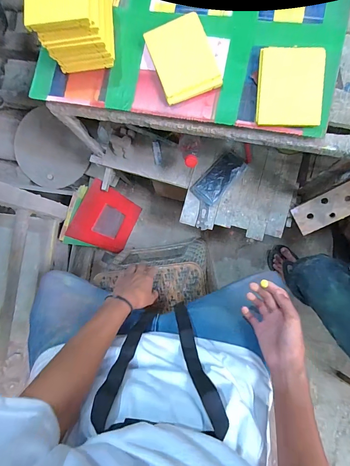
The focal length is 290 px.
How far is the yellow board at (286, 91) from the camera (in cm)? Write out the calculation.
Endpoints: (290, 47), (290, 126)
True size: about 14.6 cm
Apparent size = 126 - 47 = 79 px
Depth = focal length * true size / apparent size = 290 * 14.6 / 79 = 53.6 cm
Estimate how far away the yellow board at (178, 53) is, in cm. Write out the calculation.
Endpoints: (170, 21), (198, 95)
True size: about 15.7 cm
Apparent size = sqrt((198 - 170)^2 + (95 - 21)^2) = 79 px
Depth = focal length * true size / apparent size = 290 * 15.7 / 79 = 57.6 cm
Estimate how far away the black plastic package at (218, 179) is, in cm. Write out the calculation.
Endpoints: (238, 155), (199, 200)
True size: about 17.8 cm
Apparent size = sqrt((238 - 199)^2 + (200 - 155)^2) = 60 px
Depth = focal length * true size / apparent size = 290 * 17.8 / 60 = 86.0 cm
